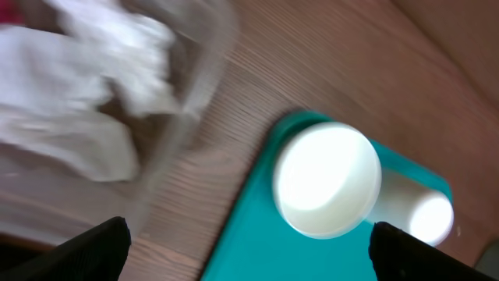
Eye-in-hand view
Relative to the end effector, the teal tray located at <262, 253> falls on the right.
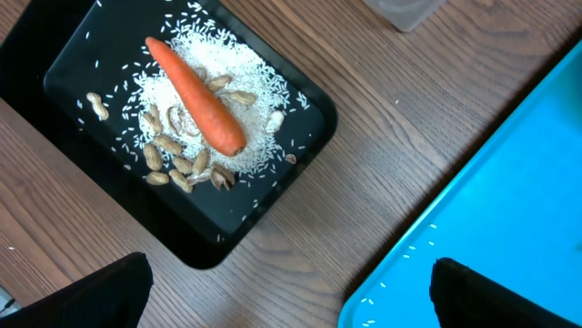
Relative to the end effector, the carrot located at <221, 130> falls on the left.
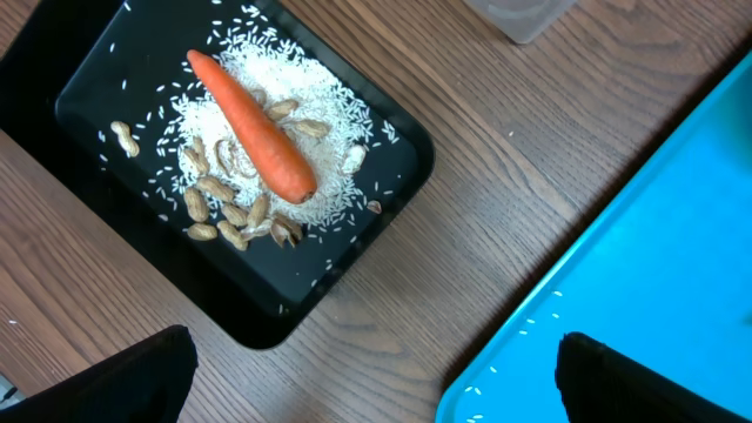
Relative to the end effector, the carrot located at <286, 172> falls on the left.
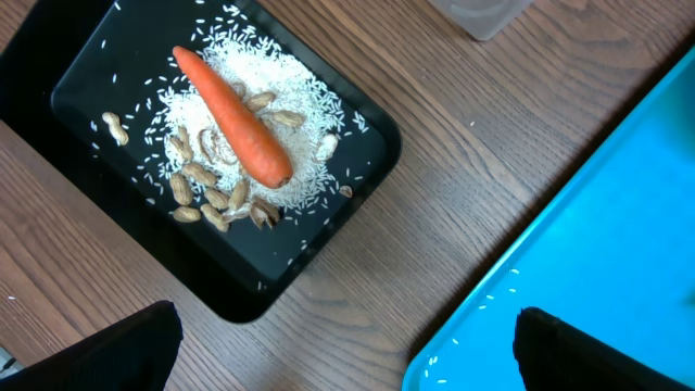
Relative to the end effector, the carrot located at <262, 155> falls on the left.
